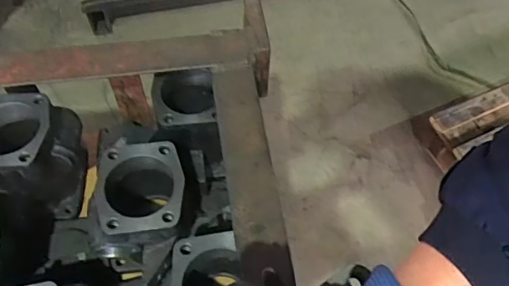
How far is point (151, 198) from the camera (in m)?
0.531
